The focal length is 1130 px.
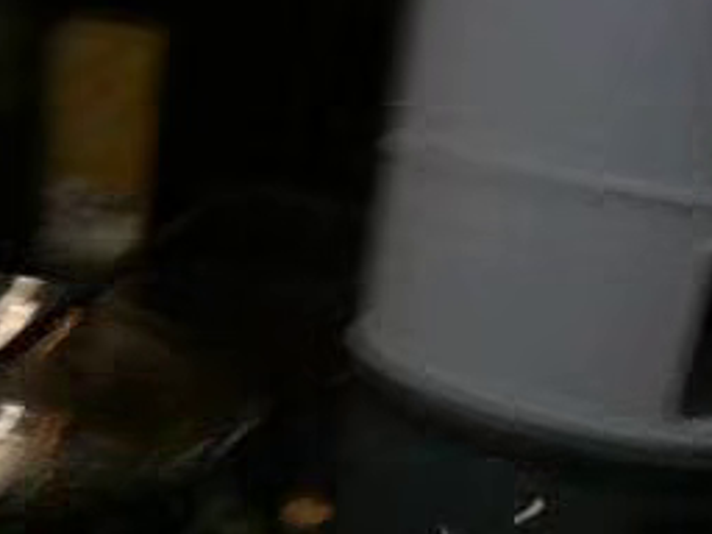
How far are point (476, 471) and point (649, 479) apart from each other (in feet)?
0.24

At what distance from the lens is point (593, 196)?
460mm

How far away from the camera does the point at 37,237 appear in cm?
69.2

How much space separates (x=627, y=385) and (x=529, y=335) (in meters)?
0.04

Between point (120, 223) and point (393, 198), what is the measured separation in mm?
227

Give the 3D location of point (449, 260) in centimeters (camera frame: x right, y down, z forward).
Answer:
(4.0, -0.2, 50.3)

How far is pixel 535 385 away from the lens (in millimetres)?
475

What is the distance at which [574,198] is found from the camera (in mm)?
462

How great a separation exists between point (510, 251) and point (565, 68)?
75mm

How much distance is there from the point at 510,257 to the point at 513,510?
13.3 cm

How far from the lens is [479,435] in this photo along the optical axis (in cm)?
48.1

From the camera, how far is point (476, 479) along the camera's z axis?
16.81 inches

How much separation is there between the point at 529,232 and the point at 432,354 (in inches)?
2.88

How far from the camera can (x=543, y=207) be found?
46.9 centimetres

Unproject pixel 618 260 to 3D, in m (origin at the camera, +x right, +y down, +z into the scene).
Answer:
(0.103, -0.002, 0.461)

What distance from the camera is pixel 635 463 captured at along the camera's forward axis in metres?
0.47

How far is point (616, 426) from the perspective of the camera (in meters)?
0.46

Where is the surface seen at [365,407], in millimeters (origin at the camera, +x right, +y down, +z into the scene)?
(4, 62, 496)
